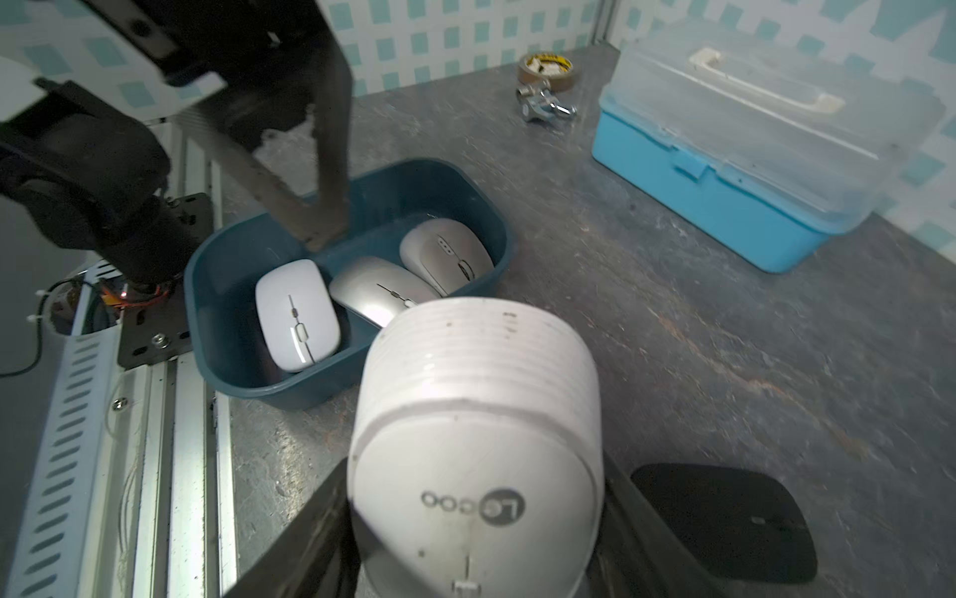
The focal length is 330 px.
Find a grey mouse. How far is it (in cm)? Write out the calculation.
Pixel: (373, 287)
Edge pixels: (369, 319), (399, 266)
Size in pixels = √((399 − 369)² + (319 − 266)²) = 61 px
Actual size ≈ 5.3 cm
Depth = focal length × actual size ÷ size in pixels = 330 × 5.3 ÷ 61 = 28.7 cm
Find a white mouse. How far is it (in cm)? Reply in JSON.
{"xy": [294, 304], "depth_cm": 28.3}
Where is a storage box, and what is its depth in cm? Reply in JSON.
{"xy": [765, 142], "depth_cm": 29.4}
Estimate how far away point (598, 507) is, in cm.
7.2
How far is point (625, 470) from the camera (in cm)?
24.2
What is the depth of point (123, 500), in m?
0.229
